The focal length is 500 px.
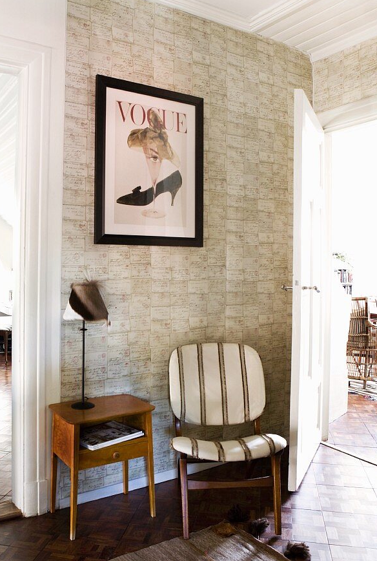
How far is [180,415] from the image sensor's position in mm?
2955

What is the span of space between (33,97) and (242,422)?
221 centimetres

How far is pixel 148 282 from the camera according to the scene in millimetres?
3131

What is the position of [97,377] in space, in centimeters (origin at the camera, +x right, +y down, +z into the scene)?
(-54, 57, 293)

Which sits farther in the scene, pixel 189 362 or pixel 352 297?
pixel 352 297

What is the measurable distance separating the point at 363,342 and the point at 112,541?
422 cm

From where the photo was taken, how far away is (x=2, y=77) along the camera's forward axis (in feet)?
12.2

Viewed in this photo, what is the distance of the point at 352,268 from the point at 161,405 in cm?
737

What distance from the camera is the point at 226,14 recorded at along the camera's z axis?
11.0 feet

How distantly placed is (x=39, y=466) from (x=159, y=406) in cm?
82

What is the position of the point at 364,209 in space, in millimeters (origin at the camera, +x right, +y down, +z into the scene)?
(3371, -1354, 9774)

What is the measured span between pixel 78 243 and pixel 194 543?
1676mm

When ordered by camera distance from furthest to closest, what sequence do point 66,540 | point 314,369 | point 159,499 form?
point 314,369
point 159,499
point 66,540

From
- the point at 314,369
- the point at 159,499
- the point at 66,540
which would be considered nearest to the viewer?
the point at 66,540

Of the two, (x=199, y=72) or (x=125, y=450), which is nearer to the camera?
(x=125, y=450)

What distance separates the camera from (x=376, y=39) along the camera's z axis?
140 inches

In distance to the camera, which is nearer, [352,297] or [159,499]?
[159,499]

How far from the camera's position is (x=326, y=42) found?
3751 mm

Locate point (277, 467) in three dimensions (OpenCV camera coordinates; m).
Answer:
(0.46, 0.98, 2.63)

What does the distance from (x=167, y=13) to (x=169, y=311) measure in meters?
1.89

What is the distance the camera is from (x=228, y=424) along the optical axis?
3.06 m

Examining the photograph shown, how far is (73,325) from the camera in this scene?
9.29 ft

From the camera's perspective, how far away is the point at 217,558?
230 cm
